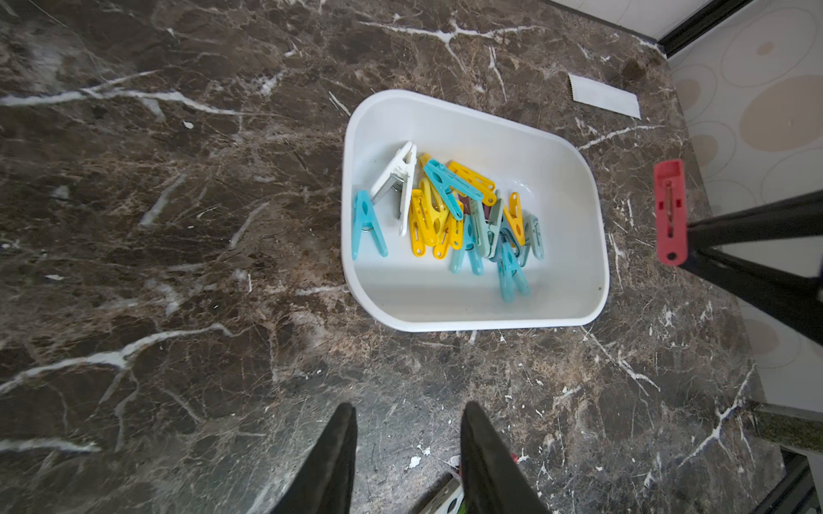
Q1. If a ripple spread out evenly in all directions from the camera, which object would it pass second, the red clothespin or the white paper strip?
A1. the white paper strip

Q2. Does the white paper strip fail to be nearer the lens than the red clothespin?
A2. yes

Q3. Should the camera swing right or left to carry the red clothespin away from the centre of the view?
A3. left

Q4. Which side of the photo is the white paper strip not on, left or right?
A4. left

